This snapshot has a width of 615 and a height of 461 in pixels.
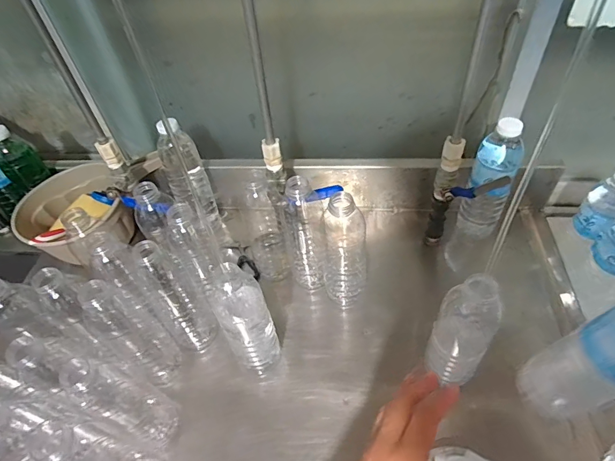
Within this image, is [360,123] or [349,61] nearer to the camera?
[360,123]

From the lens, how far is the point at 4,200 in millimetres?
753

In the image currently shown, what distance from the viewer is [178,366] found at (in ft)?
1.915

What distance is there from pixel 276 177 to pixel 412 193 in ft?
0.838

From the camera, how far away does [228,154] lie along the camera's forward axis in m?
0.806

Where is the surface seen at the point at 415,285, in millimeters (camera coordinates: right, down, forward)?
(190, 97, 709)

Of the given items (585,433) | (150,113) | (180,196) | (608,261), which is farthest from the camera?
(150,113)

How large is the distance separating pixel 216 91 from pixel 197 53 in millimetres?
67

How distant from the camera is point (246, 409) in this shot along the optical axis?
0.544 meters

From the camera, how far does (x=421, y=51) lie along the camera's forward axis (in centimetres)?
79.7

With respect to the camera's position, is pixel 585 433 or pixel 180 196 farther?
pixel 180 196

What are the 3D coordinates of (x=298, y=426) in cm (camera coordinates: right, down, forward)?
(-1.1, 25.3, 52.0)

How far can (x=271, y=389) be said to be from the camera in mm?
555

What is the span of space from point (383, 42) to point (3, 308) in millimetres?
759

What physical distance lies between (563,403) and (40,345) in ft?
2.000

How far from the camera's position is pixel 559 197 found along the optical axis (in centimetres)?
74.4

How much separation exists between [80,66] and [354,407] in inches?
28.86

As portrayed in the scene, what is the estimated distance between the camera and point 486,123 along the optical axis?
673 mm

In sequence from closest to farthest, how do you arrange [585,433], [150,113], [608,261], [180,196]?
[585,433], [608,261], [180,196], [150,113]

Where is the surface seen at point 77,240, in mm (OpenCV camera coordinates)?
(-291, 13, 510)

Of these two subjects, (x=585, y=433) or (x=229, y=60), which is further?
(x=229, y=60)

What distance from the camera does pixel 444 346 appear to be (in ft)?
1.497

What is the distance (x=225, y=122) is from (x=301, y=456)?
55.7 cm
